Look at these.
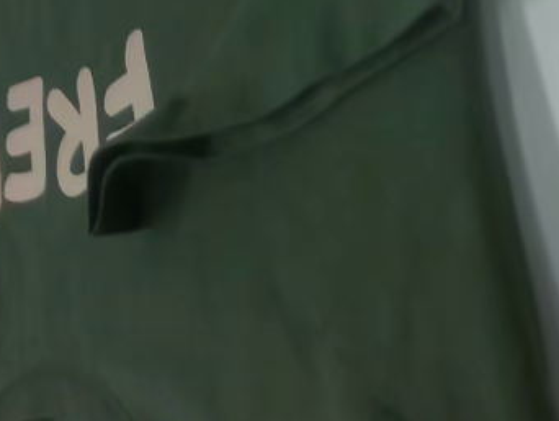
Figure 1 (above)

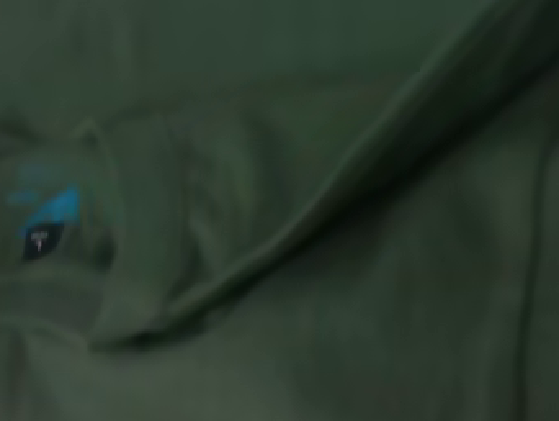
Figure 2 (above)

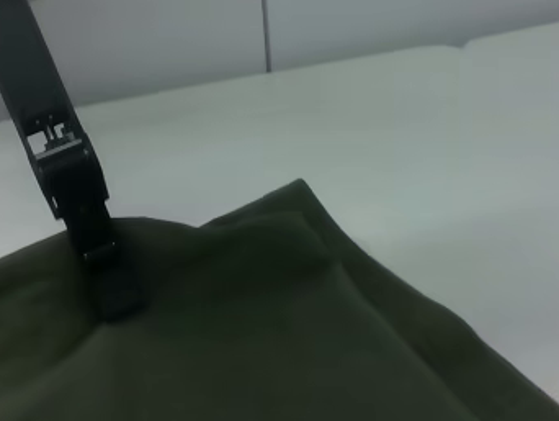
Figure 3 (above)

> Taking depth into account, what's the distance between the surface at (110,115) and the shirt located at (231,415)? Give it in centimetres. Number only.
38.8
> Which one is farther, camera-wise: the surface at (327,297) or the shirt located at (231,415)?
surface at (327,297)
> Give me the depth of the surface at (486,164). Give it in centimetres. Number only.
60.6
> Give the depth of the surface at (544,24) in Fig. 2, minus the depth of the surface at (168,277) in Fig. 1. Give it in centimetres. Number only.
-10.4
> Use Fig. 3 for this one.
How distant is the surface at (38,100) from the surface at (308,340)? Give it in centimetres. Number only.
16.0
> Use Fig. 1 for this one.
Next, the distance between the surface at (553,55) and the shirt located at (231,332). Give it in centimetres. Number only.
13.8
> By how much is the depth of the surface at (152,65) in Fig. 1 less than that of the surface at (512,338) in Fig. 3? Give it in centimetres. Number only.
7.1
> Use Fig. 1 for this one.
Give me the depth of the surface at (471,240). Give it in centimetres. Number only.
24.9
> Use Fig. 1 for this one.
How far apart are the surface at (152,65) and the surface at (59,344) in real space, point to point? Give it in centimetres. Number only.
12.0
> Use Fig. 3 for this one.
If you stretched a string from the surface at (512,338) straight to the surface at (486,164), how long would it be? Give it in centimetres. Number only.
19.2
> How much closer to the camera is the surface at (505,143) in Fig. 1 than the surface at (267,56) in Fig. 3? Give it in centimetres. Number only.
57.0
